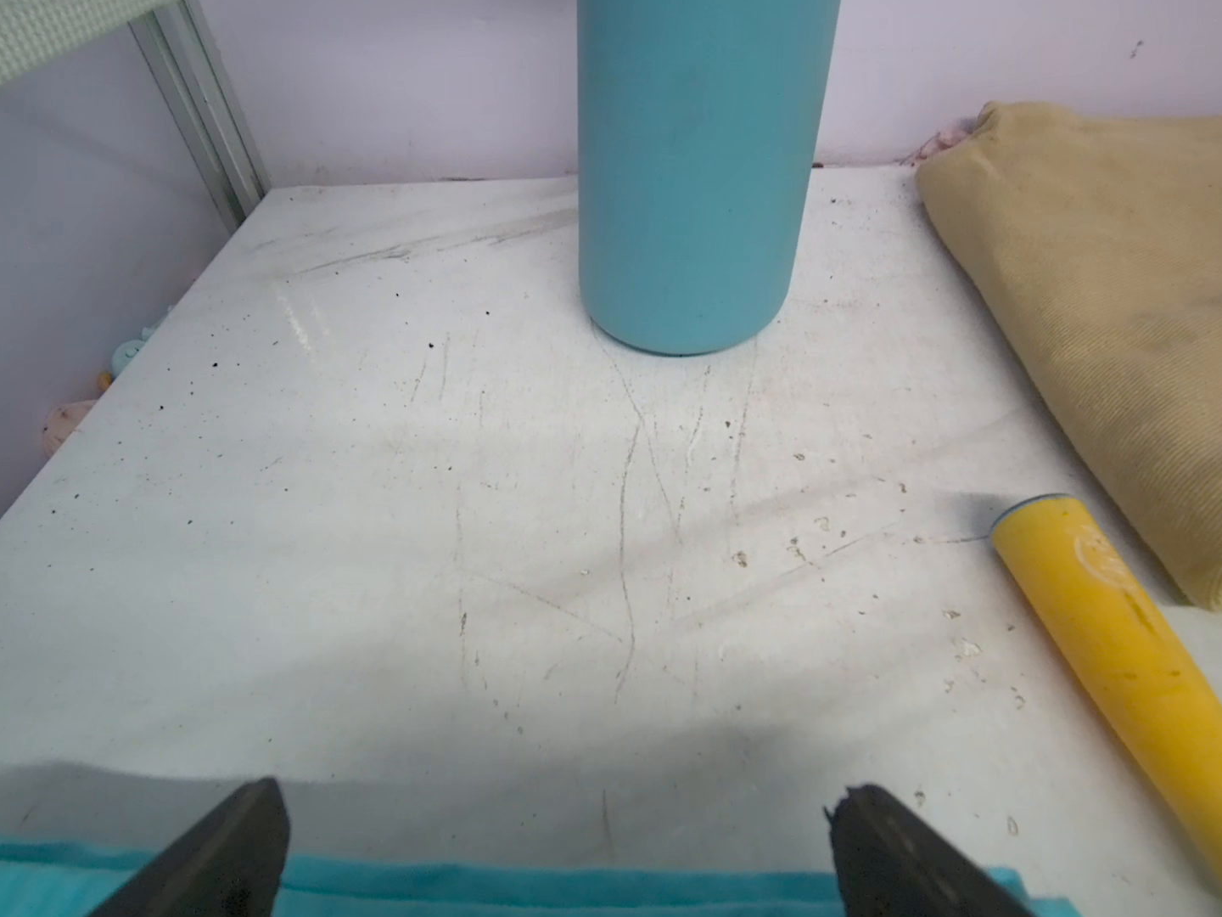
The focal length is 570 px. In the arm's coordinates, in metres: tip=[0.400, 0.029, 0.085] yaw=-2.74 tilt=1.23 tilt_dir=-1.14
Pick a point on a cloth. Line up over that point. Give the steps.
Cloth: at (1177, 254)
Going straight down, the gripper lands at: (590, 885)
Gap right in the image ≈ 0.254 m
Gap up in the image ≈ 0.203 m
Image right, in the arm's axes = (cos(yaw), sin(yaw)) = (cos(-2.74), sin(-2.74)) = (-0.920, -0.391)
Image up, in the arm's axes = (-sin(yaw), cos(yaw)) = (0.391, -0.920)
Move = gap right × image right + gap up × image up = 0.254 × (-0.920, -0.391) + 0.203 × (0.391, -0.920) = (-0.154, -0.286) m
Goal = tip + move = (0.400, 0.029) + (-0.154, -0.286) = (0.246, -0.257) m
Distance to move = √((-0.154)² + (-0.286)²) = 0.325 m
Lined up before moving (within 0.02 m)? 0.325 ≥ 0.02, so no
